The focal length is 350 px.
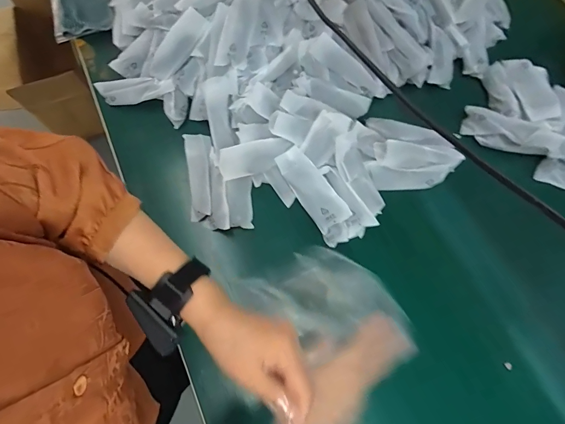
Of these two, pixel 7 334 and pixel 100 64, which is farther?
pixel 100 64

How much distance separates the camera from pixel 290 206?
606 mm

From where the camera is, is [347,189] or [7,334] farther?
[347,189]

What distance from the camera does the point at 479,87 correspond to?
28.89 inches

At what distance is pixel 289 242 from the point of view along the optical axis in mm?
600

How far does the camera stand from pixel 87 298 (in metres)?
0.263

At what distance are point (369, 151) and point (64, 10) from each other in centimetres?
73.2

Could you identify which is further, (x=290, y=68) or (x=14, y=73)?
(x=14, y=73)

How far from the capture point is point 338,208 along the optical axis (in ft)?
1.848

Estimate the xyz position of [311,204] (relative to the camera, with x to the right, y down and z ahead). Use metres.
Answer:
(0.046, -0.014, 0.577)

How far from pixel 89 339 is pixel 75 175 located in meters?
0.144

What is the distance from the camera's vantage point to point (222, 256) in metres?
0.594

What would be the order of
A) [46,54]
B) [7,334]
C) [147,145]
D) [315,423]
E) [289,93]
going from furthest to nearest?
[46,54] > [147,145] > [289,93] > [315,423] > [7,334]

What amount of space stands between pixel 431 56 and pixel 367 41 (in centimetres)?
13.9

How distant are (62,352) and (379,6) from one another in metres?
0.699

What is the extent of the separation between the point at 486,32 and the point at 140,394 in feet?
2.906

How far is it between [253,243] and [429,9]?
575 mm

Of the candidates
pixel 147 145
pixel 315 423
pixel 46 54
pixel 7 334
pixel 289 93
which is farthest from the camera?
pixel 46 54

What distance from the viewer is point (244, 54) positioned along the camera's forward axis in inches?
22.79

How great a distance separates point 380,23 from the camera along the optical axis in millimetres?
651

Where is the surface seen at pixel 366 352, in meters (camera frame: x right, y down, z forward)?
(0.096, 0.163, 0.431)

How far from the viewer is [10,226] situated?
23.8 cm

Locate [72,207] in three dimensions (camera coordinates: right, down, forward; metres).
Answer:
(-0.190, -0.004, 0.294)
